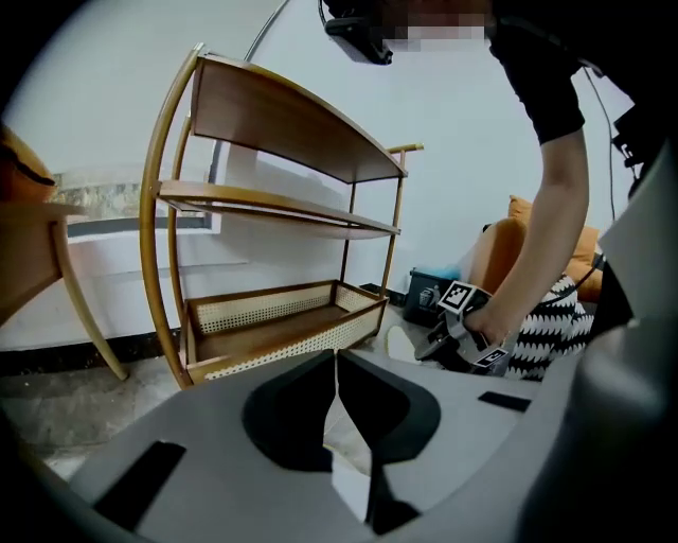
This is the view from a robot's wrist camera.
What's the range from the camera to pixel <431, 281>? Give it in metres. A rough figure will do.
0.78 m.
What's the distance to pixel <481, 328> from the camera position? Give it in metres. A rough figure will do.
0.20 m.
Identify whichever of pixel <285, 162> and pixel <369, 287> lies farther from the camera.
Pixel <369, 287>.
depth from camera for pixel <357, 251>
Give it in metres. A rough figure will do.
1.01 m.
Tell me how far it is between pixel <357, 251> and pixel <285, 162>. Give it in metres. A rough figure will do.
0.65 m.
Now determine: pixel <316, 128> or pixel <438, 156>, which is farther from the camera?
Pixel <438, 156>.
